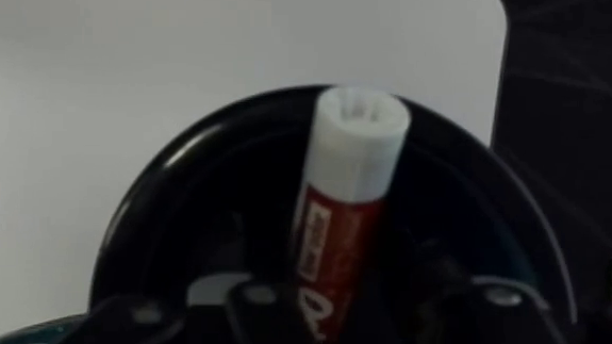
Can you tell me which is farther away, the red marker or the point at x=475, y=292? The red marker
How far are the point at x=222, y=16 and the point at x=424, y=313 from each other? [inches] 5.8 inches
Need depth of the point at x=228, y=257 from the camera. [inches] 7.5 inches
